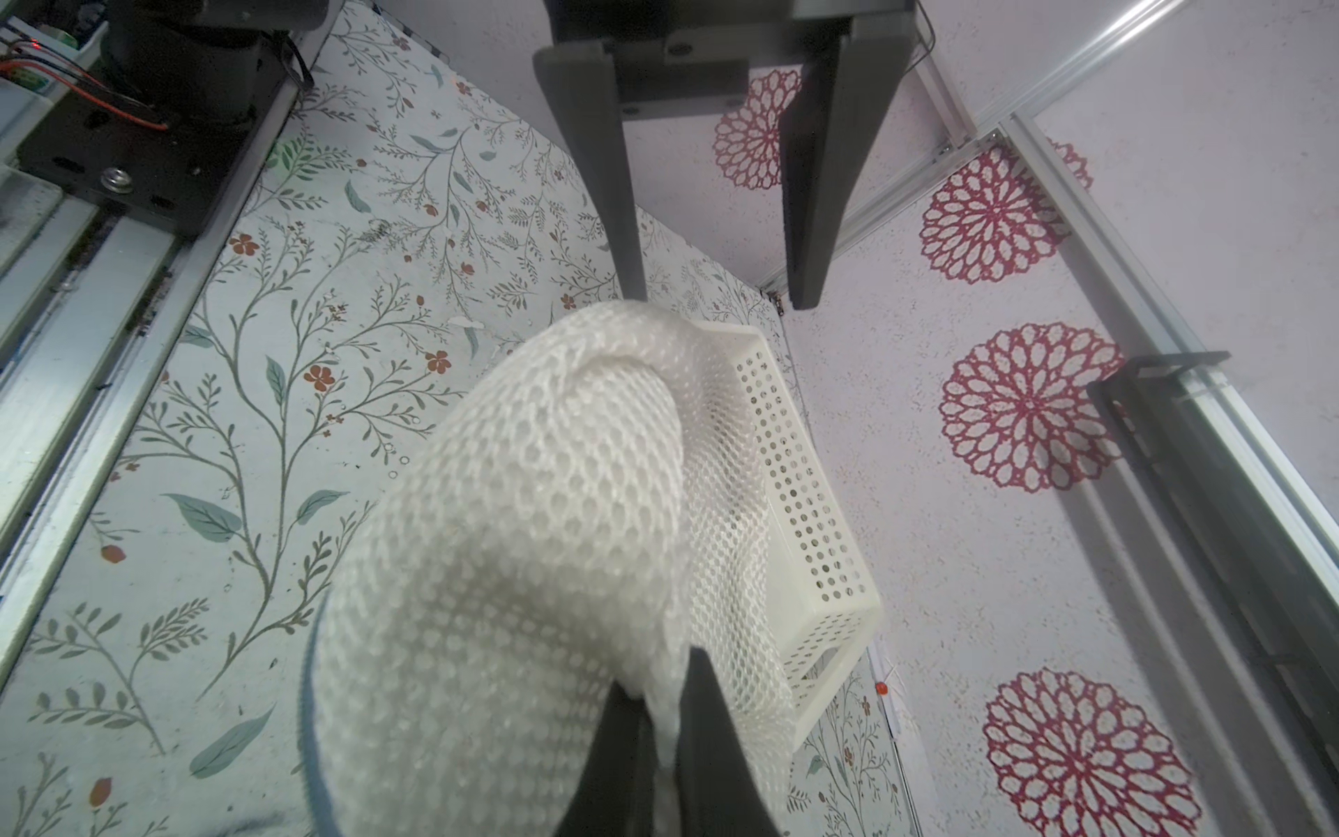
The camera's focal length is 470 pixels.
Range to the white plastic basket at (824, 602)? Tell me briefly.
I'd say 555 millimeters.

